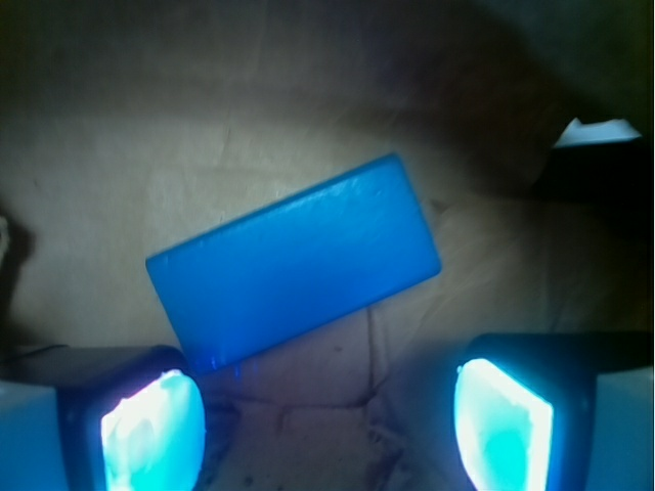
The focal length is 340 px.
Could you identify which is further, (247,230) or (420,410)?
(420,410)

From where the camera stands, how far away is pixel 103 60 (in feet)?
0.249

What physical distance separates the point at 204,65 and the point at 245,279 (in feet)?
0.172

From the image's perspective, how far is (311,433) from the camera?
0.301ft

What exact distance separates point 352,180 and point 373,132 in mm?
25

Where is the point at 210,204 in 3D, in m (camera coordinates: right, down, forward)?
(-0.027, -0.012, 0.089)

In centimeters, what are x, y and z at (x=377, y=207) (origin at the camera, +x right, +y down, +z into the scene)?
(1.5, -1.0, 7.6)

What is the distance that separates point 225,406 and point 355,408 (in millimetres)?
36

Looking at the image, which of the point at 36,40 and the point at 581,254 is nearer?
the point at 36,40

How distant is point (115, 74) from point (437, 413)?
0.125m

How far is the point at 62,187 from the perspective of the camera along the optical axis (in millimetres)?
84

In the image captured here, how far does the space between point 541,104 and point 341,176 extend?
0.060 m

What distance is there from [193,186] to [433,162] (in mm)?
67

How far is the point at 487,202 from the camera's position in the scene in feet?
0.322

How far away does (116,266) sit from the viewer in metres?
0.085

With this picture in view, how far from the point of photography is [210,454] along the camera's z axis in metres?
0.088

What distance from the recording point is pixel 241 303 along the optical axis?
7.4 centimetres

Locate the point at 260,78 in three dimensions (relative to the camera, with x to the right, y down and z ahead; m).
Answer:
(-0.013, -0.043, 0.082)

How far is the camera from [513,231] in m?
0.099

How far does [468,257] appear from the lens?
0.322 feet

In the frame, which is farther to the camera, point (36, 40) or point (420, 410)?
point (420, 410)
